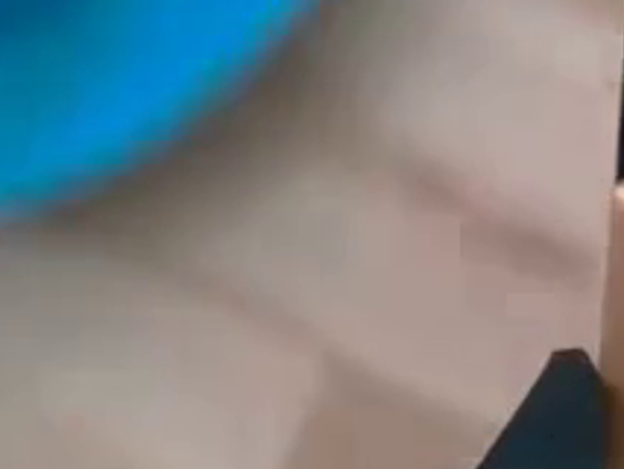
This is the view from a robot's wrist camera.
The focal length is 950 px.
Seen from the camera, point (534, 362) lies at a depth of 0.205m.
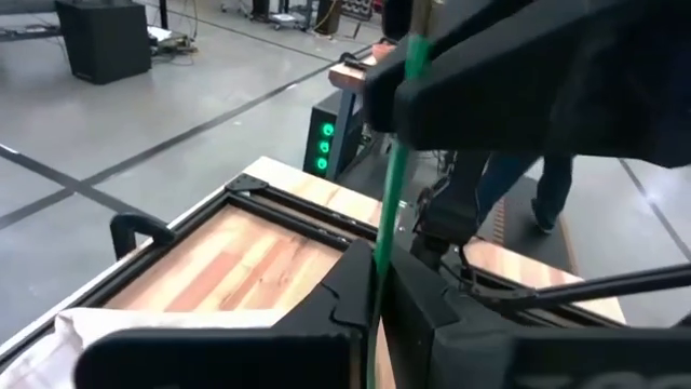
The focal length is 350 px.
Seen from the camera, point (185, 177) lies at a depth of 2.115m.
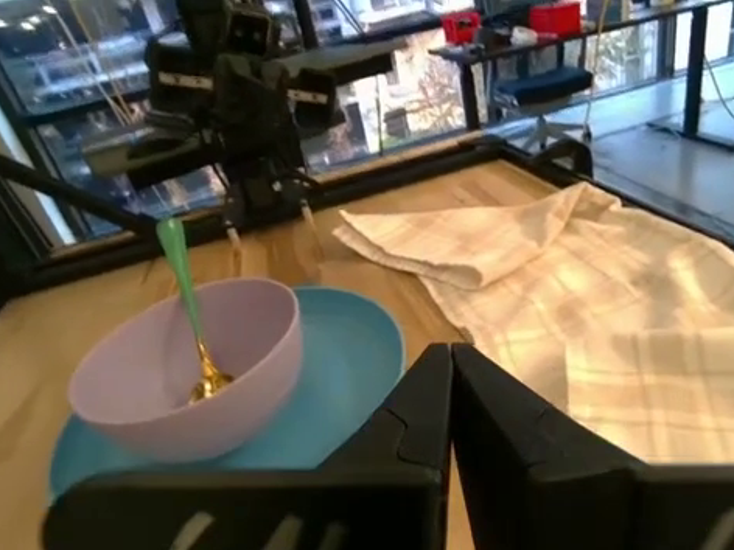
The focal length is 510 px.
Seen from the camera, the green handle at (179, 266) lies at a depth of 0.405m.
